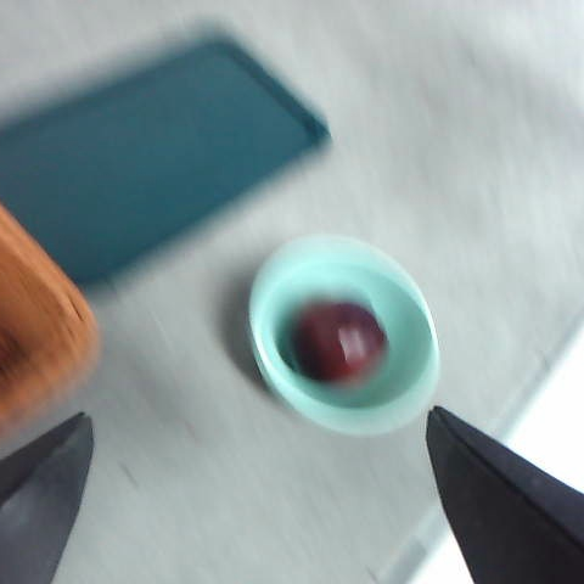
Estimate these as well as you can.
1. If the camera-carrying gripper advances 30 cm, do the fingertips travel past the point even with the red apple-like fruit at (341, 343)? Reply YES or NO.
YES
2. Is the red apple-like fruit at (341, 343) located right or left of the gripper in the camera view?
right
